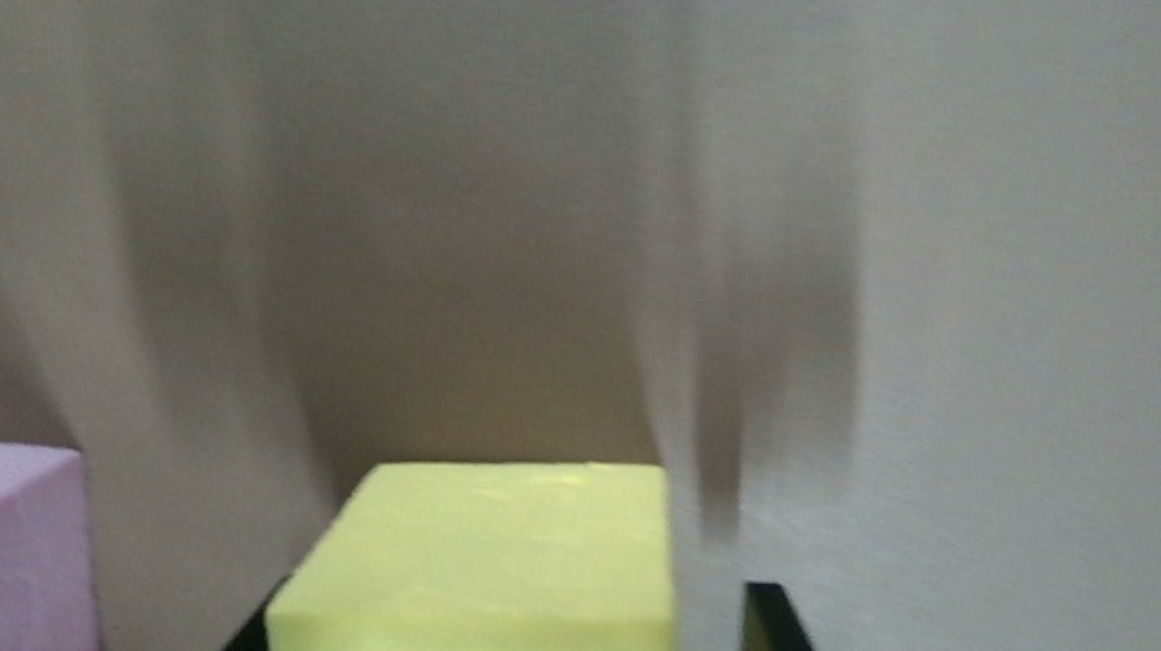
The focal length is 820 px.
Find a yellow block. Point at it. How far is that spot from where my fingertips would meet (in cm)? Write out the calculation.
Where the fingertips would meet: pixel (534, 633), depth: about 16.4 cm
Yellow block: pixel (475, 626), depth: about 11.5 cm
Forward = object depth - fingertip depth = 11.5 - 16.4 = -4.9 cm
Right of the fingertips: about -0.5 cm
Down from the fingertips: about -2.0 cm
Straight-line distance = sqrt(forward^2 + right^2 + down^2) = sqrt((-4.9)^2 + (-0.5)^2 + (-2.0)^2) = 5.3 cm
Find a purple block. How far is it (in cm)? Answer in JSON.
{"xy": [1, 612], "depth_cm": 16.3}
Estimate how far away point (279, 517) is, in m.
0.183
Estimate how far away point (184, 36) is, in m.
0.161
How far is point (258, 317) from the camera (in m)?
0.173
